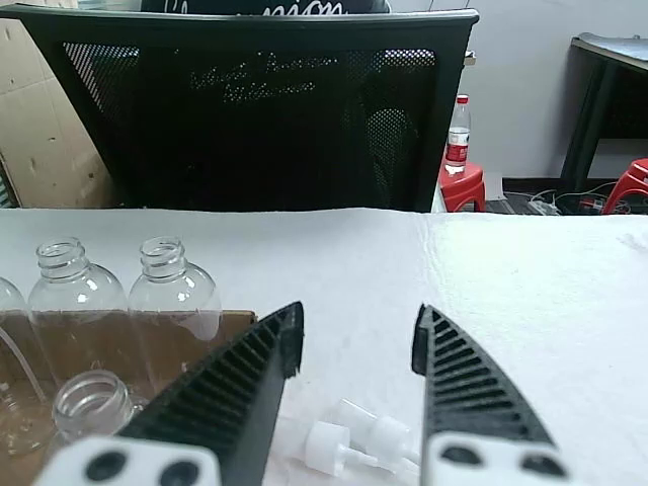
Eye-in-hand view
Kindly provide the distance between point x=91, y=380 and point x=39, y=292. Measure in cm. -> roughly 5.0 cm
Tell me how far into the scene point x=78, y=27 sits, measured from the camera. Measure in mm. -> Point x=78, y=27 sits about 496 mm away.
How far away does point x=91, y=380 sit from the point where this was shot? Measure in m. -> I'd estimate 0.210 m.
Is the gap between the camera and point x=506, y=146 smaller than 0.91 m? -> No.
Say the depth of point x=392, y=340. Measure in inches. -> The camera is 13.0 in from point x=392, y=340.
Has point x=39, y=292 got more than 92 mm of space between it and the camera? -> Yes.
